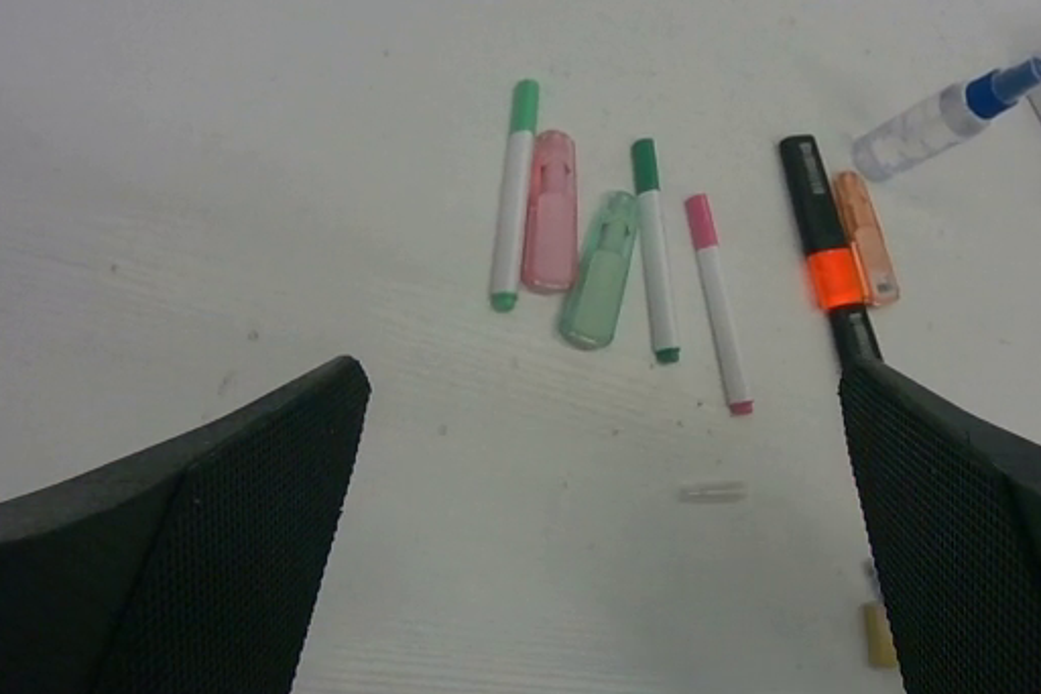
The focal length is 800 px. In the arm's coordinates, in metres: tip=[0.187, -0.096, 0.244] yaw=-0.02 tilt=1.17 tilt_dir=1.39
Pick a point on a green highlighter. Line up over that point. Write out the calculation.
Green highlighter: pixel (590, 316)
Where the gripper would land: (421, 485)
Gap right in the image: about 0.074 m
Gap up in the image: about 0.084 m
Image right, in the arm's axes = (cos(yaw), sin(yaw)) = (cos(-0.02), sin(-0.02)) = (1.000, -0.020)
Image up, in the arm's axes = (-sin(yaw), cos(yaw)) = (0.020, 1.000)
Move = gap right * image right + gap up * image up = 0.074 * (1.000, -0.020) + 0.084 * (0.020, 1.000) = (0.076, 0.083) m
Goal = tip + move = (0.187, -0.096) + (0.076, 0.083) = (0.263, -0.013) m
Distance to move = sqrt(0.076^2 + 0.083^2) = 0.113 m
Lined up to begin with (within 0.02 m)? 0.113 >= 0.02, so no
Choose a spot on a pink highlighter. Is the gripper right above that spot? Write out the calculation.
Pink highlighter: pixel (549, 265)
Where the gripper would land: (421, 485)
Gap right in the image: about 0.052 m
Gap up in the image: about 0.107 m
Image right, in the arm's axes = (cos(yaw), sin(yaw)) = (cos(-0.02), sin(-0.02)) = (1.000, -0.020)
Image up, in the arm's axes = (-sin(yaw), cos(yaw)) = (0.020, 1.000)
Move = gap right * image right + gap up * image up = 0.052 * (1.000, -0.020) + 0.107 * (0.020, 1.000) = (0.054, 0.106) m
Goal = tip + move = (0.187, -0.096) + (0.054, 0.106) = (0.241, 0.010) m
Distance to move = sqrt(0.054^2 + 0.106^2) = 0.119 m
Lined up (within 0.02 m)? 0.119 >= 0.02, so no
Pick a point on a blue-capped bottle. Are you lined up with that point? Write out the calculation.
Blue-capped bottle: pixel (960, 112)
Where the gripper would land: (421, 485)
Gap right in the image: about 0.257 m
Gap up in the image: about 0.197 m
Image right, in the arm's axes = (cos(yaw), sin(yaw)) = (cos(-0.02), sin(-0.02)) = (1.000, -0.020)
Image up, in the arm's axes = (-sin(yaw), cos(yaw)) = (0.020, 1.000)
Move = gap right * image right + gap up * image up = 0.257 * (1.000, -0.020) + 0.197 * (0.020, 1.000) = (0.261, 0.192) m
Goal = tip + move = (0.187, -0.096) + (0.261, 0.192) = (0.448, 0.096) m
Distance to move = sqrt(0.261^2 + 0.192^2) = 0.324 m
Lined up (within 0.02 m)? 0.324 >= 0.02, so no
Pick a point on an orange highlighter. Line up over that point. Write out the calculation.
Orange highlighter: pixel (861, 224)
Where the gripper would land: (421, 485)
Gap right in the image: about 0.243 m
Gap up in the image: about 0.158 m
Image right, in the arm's axes = (cos(yaw), sin(yaw)) = (cos(-0.02), sin(-0.02)) = (1.000, -0.020)
Image up, in the arm's axes = (-sin(yaw), cos(yaw)) = (0.020, 1.000)
Move = gap right * image right + gap up * image up = 0.243 * (1.000, -0.020) + 0.158 * (0.020, 1.000) = (0.246, 0.153) m
Goal = tip + move = (0.187, -0.096) + (0.246, 0.153) = (0.433, 0.057) m
Distance to move = sqrt(0.246^2 + 0.153^2) = 0.290 m
Lined up to begin with (within 0.02 m)? 0.290 >= 0.02, so no
